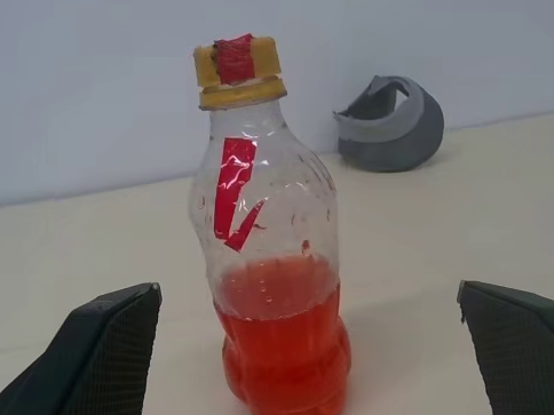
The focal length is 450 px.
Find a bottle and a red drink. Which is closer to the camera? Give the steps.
Bottle: at (263, 192), depth ~ 16.6 cm
Red drink: at (286, 342), depth ~ 18.8 cm
Comparison: 16.6 < 18.8
Closer to the camera: bottle
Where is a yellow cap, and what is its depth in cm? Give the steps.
Position in the image: (237, 70)
Opposite edges: (197, 79), (278, 63)
Size in pixels = sqrt((278 - 197)**2 + (79 - 63)**2) = 83 px
True size ~ 2.9 cm
Depth = focal length * true size / size in pixels = 450 * 2.9 / 83 = 15.7 cm
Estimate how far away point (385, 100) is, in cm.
53.9
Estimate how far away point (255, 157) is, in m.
0.164
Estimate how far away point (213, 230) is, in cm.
17.1
